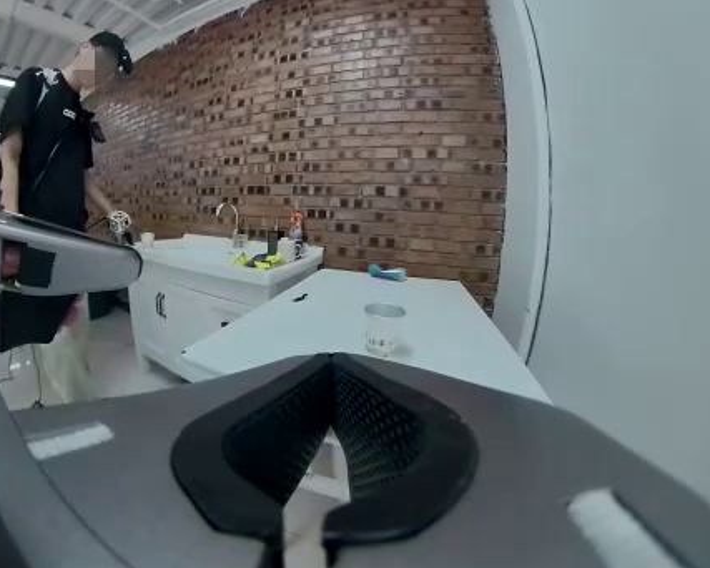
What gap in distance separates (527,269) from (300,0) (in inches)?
73.67

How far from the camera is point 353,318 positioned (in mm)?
621

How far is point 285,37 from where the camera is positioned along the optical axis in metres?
0.979

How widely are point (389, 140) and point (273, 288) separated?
0.831 m

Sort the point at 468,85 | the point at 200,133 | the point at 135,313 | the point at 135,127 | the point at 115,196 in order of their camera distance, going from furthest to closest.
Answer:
the point at 115,196
the point at 135,127
the point at 200,133
the point at 135,313
the point at 468,85

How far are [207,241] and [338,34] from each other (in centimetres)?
143.6

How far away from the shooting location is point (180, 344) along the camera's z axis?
1.041m

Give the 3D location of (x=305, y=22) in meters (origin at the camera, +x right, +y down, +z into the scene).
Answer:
(-0.255, -1.472, 0.931)

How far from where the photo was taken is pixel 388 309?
46.9 cm

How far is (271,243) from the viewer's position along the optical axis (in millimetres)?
1171

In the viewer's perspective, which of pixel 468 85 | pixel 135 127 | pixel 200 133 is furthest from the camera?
pixel 135 127

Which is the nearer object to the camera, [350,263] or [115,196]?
[350,263]

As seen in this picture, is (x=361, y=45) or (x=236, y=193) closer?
(x=361, y=45)

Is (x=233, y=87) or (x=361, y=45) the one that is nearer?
(x=361, y=45)

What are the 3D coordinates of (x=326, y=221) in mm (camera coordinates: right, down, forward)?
(-138, -305, 1199)

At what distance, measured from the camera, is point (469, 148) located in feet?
3.153

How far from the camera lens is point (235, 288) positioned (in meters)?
0.860

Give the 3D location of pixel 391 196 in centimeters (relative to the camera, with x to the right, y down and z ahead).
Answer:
(17.3, -39.3, 109.5)

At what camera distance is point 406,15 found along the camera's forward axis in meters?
0.825

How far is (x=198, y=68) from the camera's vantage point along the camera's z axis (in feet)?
3.748

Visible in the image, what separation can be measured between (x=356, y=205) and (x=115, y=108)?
2.701 meters

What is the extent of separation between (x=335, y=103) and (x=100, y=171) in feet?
8.524

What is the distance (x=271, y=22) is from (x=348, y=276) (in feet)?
5.299
